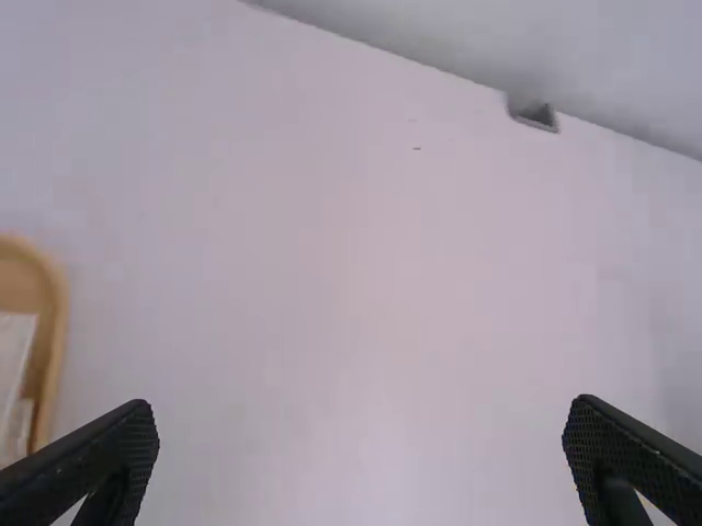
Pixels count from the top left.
Prompt: Estimate the camera's range to the spot at (433, 444).
Response: 0.248 m

Prompt: I'm wondering how far the spot at (504, 456) is from the spot at (433, 444).
Response: 0.054 m

Prompt: depth of the spot at (578, 320)
Response: 0.339 m

Prompt: Give me the depth of the spot at (504, 456).
Response: 0.267 m

